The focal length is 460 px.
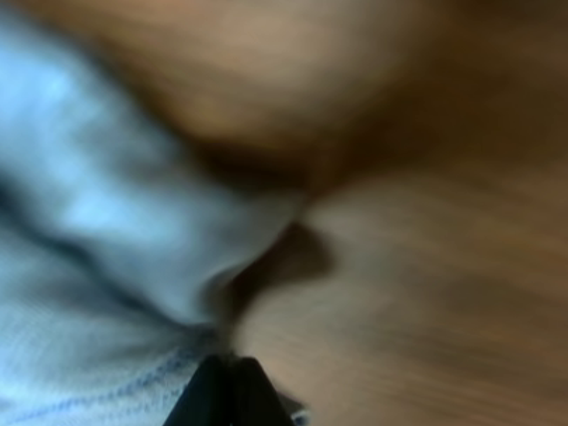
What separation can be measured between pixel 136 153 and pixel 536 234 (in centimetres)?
9.2

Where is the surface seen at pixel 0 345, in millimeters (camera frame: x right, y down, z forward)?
(-82, 39, 123)

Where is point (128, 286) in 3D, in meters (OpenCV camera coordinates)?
(-0.042, 0.020, 0.117)

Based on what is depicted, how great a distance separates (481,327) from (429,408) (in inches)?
1.41

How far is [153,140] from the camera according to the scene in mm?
105

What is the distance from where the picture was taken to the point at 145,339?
123mm

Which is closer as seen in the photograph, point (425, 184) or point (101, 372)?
point (425, 184)

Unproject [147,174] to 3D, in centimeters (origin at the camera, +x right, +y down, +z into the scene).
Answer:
(-3.3, -0.9, 10.6)

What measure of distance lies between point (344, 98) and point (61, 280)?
8.6 cm

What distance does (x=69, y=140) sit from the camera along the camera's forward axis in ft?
0.339

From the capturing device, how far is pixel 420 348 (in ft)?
0.428

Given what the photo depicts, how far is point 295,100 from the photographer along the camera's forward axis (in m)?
0.100

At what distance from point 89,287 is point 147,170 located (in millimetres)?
39

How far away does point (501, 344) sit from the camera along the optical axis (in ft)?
0.407

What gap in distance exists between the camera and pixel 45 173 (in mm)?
107

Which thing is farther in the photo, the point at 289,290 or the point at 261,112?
the point at 289,290

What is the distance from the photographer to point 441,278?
0.384 feet

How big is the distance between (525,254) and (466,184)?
0.023 meters

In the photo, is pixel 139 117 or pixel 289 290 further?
pixel 289 290

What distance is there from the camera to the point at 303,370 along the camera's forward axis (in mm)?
144

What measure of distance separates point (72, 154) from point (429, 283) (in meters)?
0.094
